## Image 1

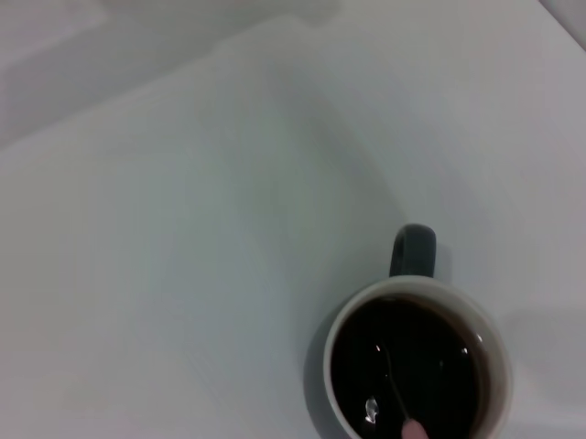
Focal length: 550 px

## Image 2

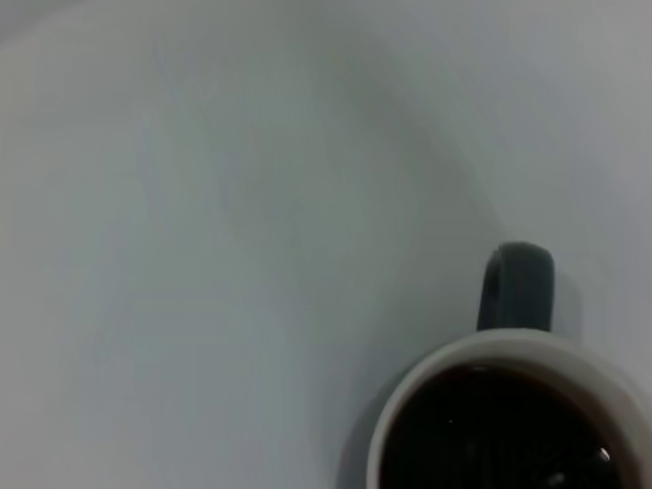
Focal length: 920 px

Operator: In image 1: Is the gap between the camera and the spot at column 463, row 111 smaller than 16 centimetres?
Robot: nope
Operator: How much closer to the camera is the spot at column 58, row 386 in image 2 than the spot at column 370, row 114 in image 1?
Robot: 4.8 centimetres
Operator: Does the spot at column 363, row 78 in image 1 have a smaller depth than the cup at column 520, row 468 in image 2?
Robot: nope
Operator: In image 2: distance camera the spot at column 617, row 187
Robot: 35.2 centimetres
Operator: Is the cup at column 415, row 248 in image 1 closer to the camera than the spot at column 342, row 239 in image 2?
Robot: yep
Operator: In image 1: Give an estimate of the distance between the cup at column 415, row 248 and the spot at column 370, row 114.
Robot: 13.0 centimetres
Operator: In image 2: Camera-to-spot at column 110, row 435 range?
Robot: 31.6 centimetres
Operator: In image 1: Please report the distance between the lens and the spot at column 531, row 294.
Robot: 33.2 centimetres
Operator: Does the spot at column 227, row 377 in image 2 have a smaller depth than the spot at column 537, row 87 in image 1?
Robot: yep
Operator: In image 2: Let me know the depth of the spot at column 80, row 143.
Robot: 35.3 centimetres
